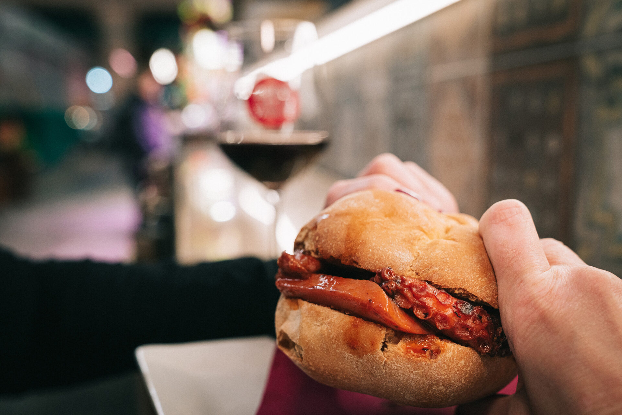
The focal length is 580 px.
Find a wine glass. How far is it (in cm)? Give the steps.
Position in the image: (271, 109)
Edges: (269, 21), (275, 253)
Apparent span = √((275 - 269)² + (253 - 21)²) = 232 px
True span ≈ 17.4 cm
Depth = focal length × true span / apparent span = 580 × 17.4 / 232 = 43.5 cm
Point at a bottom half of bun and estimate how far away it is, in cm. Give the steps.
Position in the image: (383, 359)
Edges: (277, 331), (504, 385)
Apparent span = √((504 - 277)² + (385 - 331)²) = 233 px
True span ≈ 10.1 cm
Depth = focal length × true span / apparent span = 580 × 10.1 / 233 = 25.1 cm
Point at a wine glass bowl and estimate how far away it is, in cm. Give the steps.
Position in the image: (272, 152)
Edges: (224, 152), (325, 147)
Apparent span = √((325 - 224)² + (152 - 147)²) = 101 px
True span ≈ 7.6 cm
Depth = focal length × true span / apparent span = 580 × 7.6 / 101 = 43.6 cm
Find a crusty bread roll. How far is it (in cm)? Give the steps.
Position in the image: (381, 345)
Edges: (355, 194), (430, 407)
Apparent span = √((430 - 355)² + (407 - 194)²) = 226 px
True span ≈ 10.0 cm
Depth = focal length × true span / apparent span = 580 × 10.0 / 226 = 25.7 cm
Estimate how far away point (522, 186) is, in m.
0.45
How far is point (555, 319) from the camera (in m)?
0.23
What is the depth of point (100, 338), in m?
0.48
